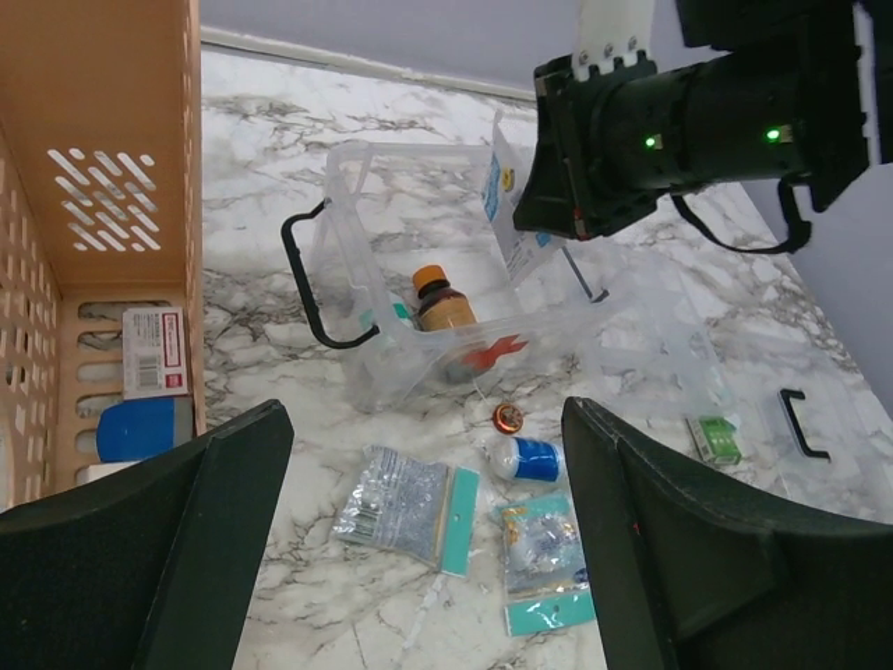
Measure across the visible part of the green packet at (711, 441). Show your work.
Physical span: about 3.8 cm
Edge pixels: (696, 445), (734, 437)
Span in pixels = sqrt((734 - 696)^2 + (445 - 437)^2) = 39 px
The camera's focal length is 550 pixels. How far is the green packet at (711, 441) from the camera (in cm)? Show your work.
Depth = focal length * physical span / span in pixels = 550 * 3.8 / 39 = 53.6 cm
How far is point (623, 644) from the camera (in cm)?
10.1
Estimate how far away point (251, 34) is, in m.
0.59
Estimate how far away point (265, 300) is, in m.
0.44
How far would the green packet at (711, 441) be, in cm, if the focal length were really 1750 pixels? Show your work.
Depth = focal length * physical span / span in pixels = 1750 * 3.8 / 39 = 170.5 cm
